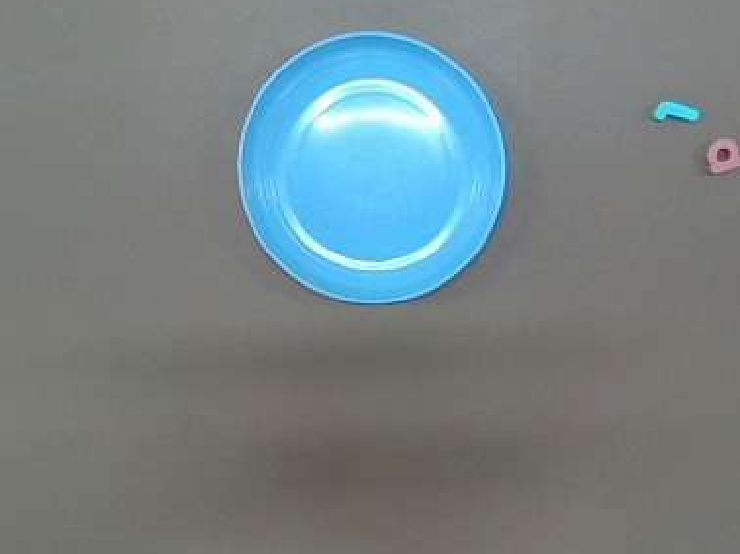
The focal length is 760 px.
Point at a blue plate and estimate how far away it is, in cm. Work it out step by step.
Pixel: (370, 155)
Edges: (277, 73), (466, 263)
Size in pixels = √((466 - 277)² + (263 - 73)²) = 268 px
Physical size ≈ 19.8 cm
Depth = focal length × physical size / size in pixels = 760 × 19.8 / 268 = 56.1 cm
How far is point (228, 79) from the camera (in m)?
0.568
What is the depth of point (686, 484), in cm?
64.5
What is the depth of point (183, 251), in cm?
59.4
